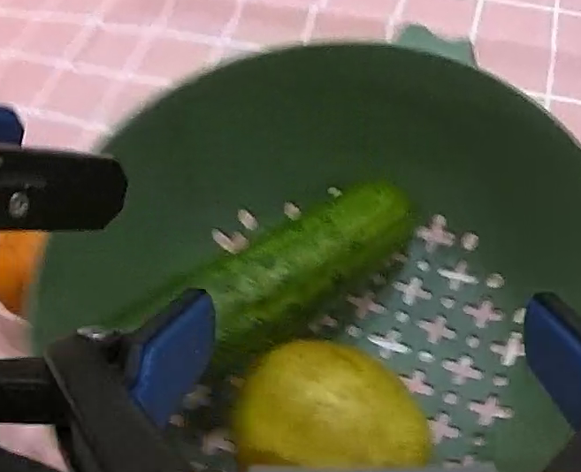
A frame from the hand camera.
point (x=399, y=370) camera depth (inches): 10.3
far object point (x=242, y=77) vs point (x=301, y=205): point (x=301, y=205)
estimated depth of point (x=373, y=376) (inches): 8.1
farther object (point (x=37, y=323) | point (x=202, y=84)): point (x=202, y=84)
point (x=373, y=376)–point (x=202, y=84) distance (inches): 4.9
